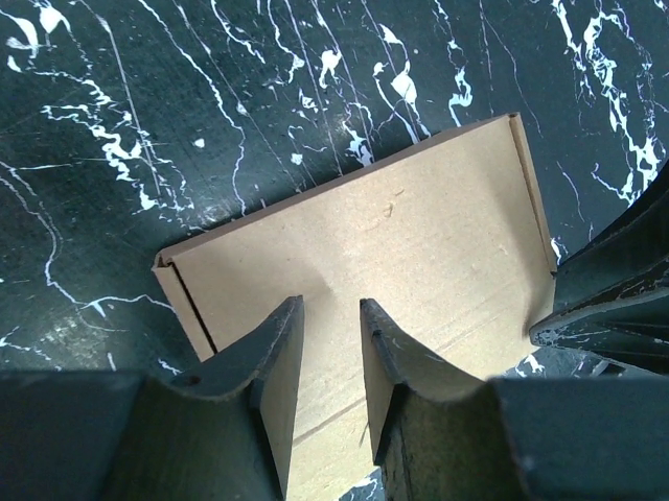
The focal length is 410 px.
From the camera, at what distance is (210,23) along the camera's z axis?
0.191 meters

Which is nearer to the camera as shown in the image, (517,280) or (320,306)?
(320,306)

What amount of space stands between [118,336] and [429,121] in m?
0.204

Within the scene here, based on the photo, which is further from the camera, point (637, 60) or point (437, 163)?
point (637, 60)

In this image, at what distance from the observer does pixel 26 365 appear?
6.77 inches

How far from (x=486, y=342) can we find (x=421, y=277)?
0.184ft

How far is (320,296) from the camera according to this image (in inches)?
6.63

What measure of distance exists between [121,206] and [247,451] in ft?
0.517

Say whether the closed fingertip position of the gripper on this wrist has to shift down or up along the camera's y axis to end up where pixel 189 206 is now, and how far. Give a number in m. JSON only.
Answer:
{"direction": "up", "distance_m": 0.042}

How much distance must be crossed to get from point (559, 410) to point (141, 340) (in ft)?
0.635

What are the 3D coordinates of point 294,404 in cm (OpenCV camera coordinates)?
(-1.3, 4.5, 12.3)

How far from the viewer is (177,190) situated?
0.191m

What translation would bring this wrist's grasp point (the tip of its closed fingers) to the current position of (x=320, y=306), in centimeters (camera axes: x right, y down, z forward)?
(-0.5, 0.2, 2.0)

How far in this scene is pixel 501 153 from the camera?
0.202 meters

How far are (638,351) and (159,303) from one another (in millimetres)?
232

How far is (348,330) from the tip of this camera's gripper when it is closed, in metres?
0.030

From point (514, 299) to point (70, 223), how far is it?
216mm

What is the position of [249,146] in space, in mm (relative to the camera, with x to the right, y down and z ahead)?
(-43, -54, 203)

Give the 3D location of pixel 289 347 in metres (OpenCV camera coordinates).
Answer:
(-0.012, 0.024, 0.104)

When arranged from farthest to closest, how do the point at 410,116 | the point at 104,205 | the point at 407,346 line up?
the point at 410,116 > the point at 104,205 > the point at 407,346

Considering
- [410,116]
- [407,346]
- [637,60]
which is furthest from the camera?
[637,60]

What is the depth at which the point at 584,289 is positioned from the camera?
8.93 inches

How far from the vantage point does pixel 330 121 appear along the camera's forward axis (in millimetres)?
219

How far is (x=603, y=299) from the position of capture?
18.9cm

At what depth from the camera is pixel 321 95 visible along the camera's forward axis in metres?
0.216

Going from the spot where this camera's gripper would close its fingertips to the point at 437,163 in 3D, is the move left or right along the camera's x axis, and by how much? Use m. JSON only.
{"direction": "right", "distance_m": 0.048}

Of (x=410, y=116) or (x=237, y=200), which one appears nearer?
(x=237, y=200)
